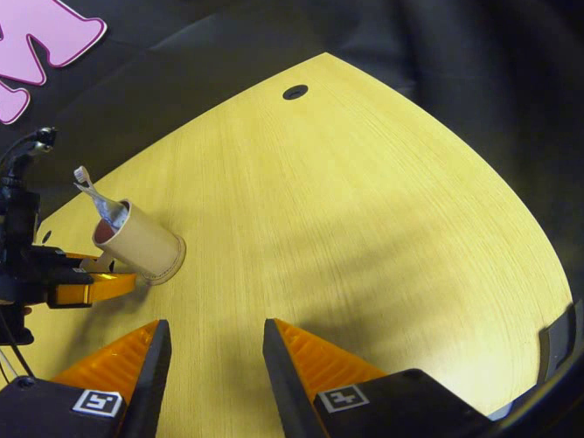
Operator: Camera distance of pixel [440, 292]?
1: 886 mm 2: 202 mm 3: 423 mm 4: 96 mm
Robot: 2: 202 mm
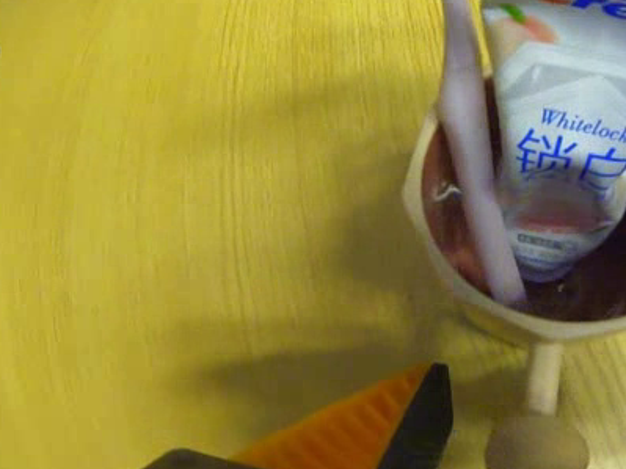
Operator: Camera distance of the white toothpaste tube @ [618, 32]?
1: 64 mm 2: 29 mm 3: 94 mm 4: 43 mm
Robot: 1: 64 mm
